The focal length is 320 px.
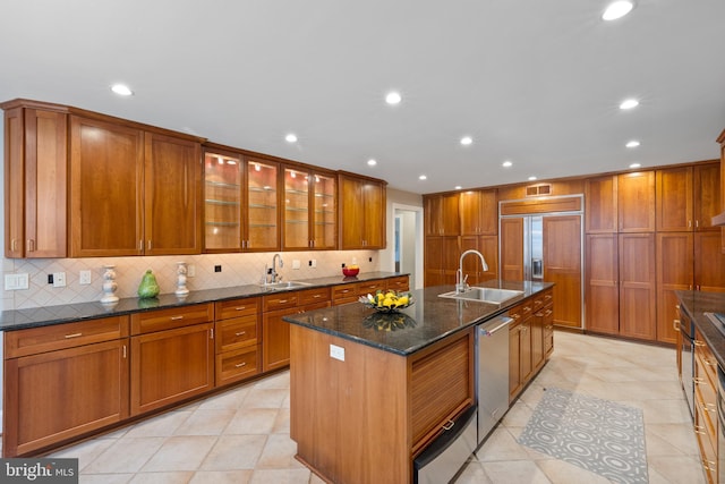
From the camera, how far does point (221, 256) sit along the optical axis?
3.58 meters

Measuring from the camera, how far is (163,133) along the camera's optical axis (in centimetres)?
287

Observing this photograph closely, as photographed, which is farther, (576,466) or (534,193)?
(534,193)

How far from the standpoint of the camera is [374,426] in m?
1.66

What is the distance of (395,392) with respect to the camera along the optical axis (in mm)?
1577

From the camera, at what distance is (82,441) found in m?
2.28

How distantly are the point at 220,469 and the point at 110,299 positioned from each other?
5.52 feet

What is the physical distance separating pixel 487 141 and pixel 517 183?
8.11 ft

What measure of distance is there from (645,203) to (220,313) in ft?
18.0

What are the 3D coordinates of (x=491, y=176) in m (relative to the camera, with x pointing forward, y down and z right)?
(4.88, -1.00, 1.96)

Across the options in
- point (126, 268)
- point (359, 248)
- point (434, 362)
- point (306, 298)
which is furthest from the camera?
point (359, 248)

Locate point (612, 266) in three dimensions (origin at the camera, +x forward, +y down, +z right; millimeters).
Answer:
(4602, 358, 3588)

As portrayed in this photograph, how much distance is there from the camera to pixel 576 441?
2.30 metres

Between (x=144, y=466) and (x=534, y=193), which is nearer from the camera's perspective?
(x=144, y=466)

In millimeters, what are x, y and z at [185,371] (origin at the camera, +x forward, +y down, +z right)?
(2734, 1102, -1513)

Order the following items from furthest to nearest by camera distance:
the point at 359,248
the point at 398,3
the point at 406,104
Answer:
1. the point at 359,248
2. the point at 406,104
3. the point at 398,3

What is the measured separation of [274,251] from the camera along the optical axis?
384 cm

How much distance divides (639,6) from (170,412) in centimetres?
396

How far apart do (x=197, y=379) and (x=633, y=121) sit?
435cm

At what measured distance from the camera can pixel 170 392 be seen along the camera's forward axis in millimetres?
2646

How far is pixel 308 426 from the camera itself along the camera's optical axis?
2012 mm

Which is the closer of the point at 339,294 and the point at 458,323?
the point at 458,323

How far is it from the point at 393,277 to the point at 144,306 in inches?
125
